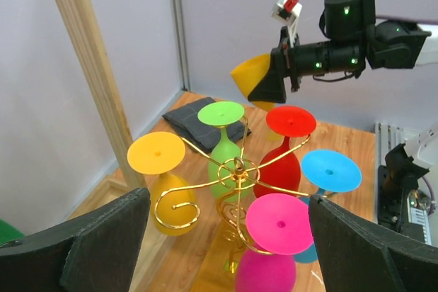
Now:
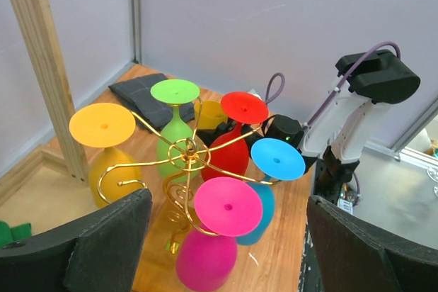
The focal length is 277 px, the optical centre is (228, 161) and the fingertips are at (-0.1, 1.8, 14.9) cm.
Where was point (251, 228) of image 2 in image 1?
[307, 245]
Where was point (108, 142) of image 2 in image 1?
[162, 168]
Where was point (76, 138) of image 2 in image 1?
[133, 167]
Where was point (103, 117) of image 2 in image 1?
[156, 145]
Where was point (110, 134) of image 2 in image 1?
[163, 160]
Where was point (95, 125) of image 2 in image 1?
[150, 154]
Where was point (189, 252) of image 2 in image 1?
[246, 272]
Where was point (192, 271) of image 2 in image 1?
out of view
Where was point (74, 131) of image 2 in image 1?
[131, 161]
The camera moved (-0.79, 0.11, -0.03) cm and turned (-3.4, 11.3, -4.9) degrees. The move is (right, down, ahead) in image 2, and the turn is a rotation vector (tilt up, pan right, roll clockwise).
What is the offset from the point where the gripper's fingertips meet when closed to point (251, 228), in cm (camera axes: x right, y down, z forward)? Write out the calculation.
Same point in image 1: (307, 245)
Lens distortion: small
Corrected for the turn = (307, 245) rotated by (3.4, -11.3, 4.9) degrees = (243, 229)
Shift in x = 243 − 251 = -8 px, too small to triangulate
Depth ≈ 28.7 cm
Right of the camera = (x − centre x) × depth / focal length = (251 − 228) × 28.7 / 277 = 2.4 cm
Down from the camera = (y − centre y) × depth / focal length = (228 − 161) × 28.7 / 277 = 6.9 cm
From the fingertips = (right, down, depth) − fingertips = (2.4, 6.9, 28.7) − (-0.1, 1.8, 14.9) = (2.5, 5.1, 13.8) cm
If I closed now, would that point be between the fingertips? no
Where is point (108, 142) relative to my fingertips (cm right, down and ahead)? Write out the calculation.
Same point in image 1: (162, 168)
Lens distortion: small
Corrected for the turn = (162, 168) rotated by (3.4, -11.3, 4.9) degrees = (101, 143)
Shift in x = 101 − 108 = -7 px, too small to triangulate
Depth ≈ 32.6 cm
Right of the camera ≈ -14.1 cm
Down from the camera ≈ -2.4 cm
From the fingertips = (right, down, depth) − fingertips = (-14.1, -2.4, 32.6) − (-0.1, 1.8, 14.9) = (-14.0, -4.2, 17.7) cm
If I closed now, would that point be between the fingertips? no
